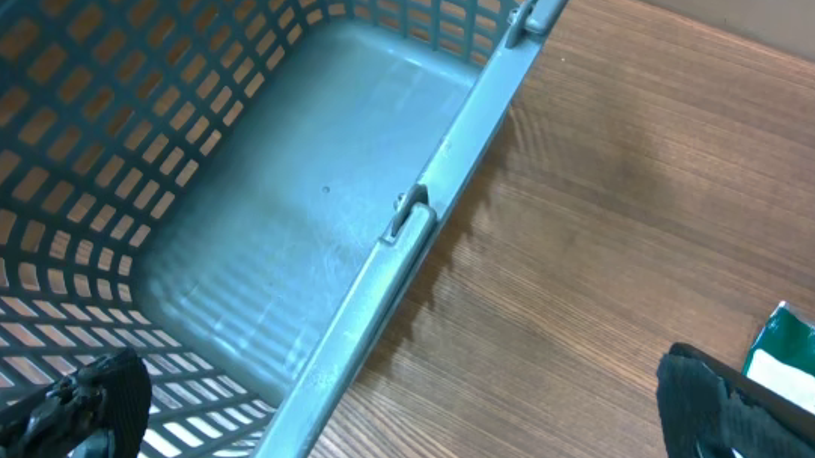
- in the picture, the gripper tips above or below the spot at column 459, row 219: below
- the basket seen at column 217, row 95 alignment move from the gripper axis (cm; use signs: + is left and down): 17, 4
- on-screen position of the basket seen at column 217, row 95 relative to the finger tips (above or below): above
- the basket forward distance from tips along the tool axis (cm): 38
